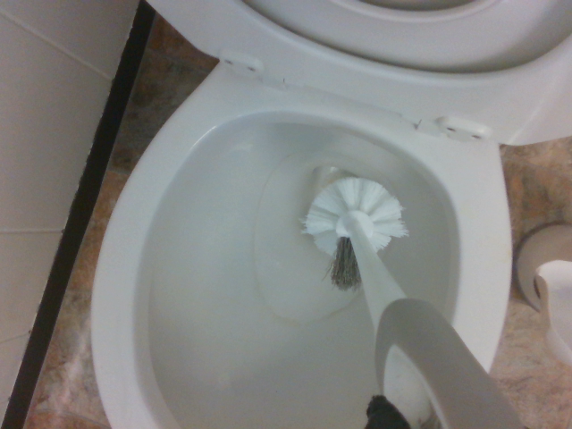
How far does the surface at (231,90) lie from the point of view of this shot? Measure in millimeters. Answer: Around 477 mm.
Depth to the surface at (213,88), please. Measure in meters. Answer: Roughly 0.479 m from the viewpoint.
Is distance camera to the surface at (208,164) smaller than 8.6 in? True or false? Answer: False.
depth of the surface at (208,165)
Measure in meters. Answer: Roughly 0.526 m from the viewpoint.
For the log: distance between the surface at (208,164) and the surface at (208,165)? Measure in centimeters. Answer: That's roughly 0.3 cm.
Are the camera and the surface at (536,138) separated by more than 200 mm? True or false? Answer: True.
